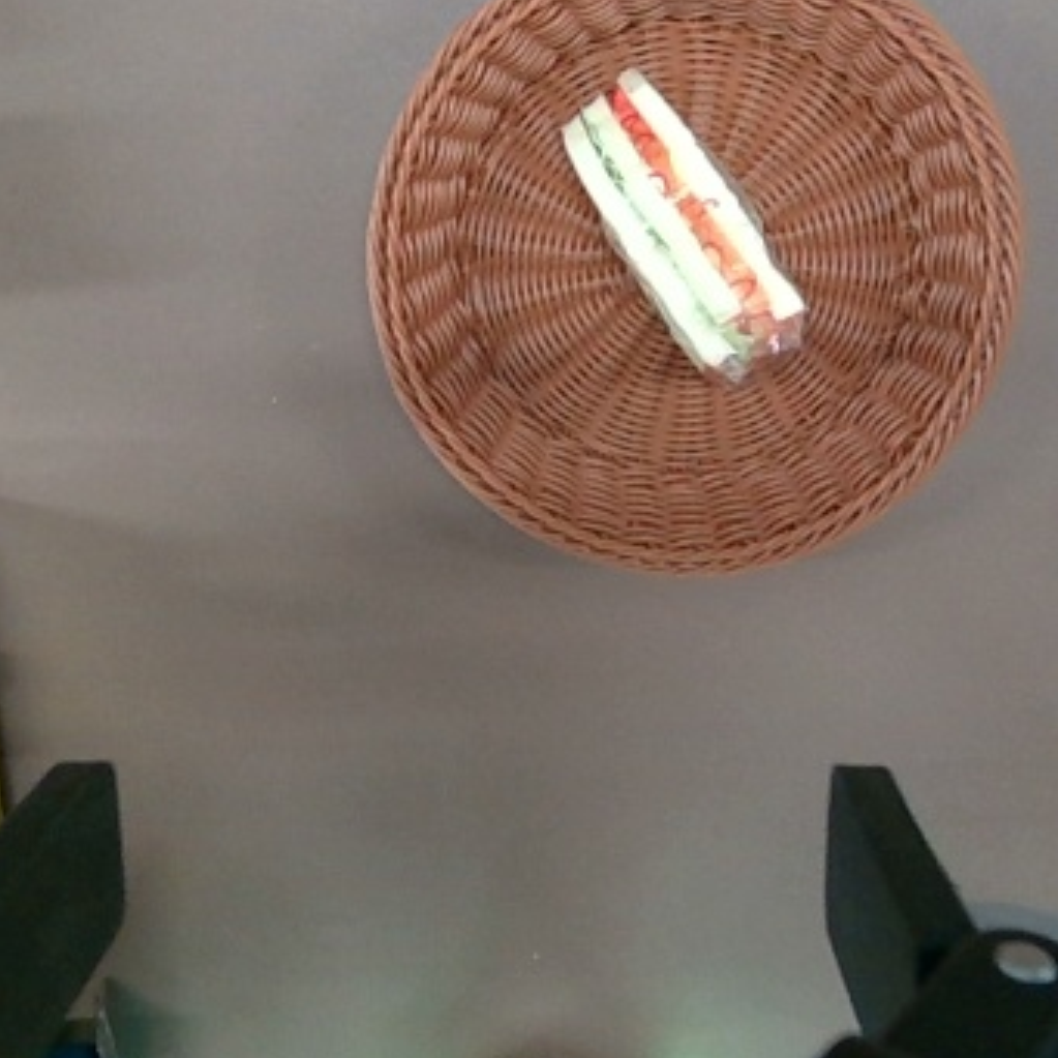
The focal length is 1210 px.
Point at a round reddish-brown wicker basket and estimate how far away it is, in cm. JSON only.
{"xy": [476, 361], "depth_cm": 59.5}
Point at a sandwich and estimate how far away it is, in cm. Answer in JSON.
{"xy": [687, 231], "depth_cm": 49.5}
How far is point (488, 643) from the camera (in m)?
0.651
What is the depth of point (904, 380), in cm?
57.7
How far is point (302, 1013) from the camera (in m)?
0.713
